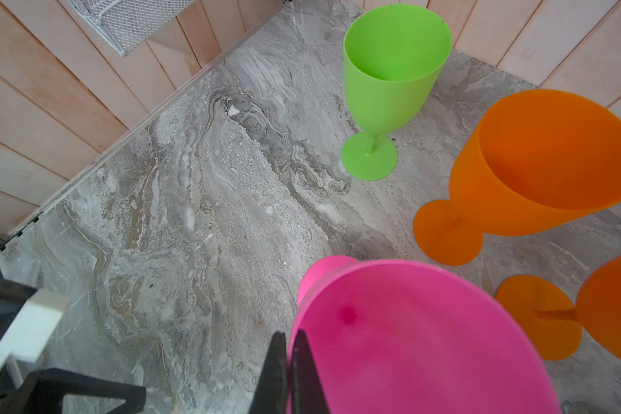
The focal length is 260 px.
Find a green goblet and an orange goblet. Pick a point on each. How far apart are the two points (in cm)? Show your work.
Green goblet: at (398, 38), depth ~ 23.8 cm
Orange goblet: at (547, 163), depth ~ 19.2 cm
Difference in the image plane ~ 14.6 cm
Depth difference = 23.8 - 19.2 = 4.6 cm
Straight-line distance = sqrt(difference in the image plane**2 + depth difference**2) = sqrt(14.6**2 + 4.6**2) = 15.3 cm
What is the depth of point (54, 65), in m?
0.371
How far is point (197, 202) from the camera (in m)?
0.370
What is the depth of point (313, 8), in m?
0.494
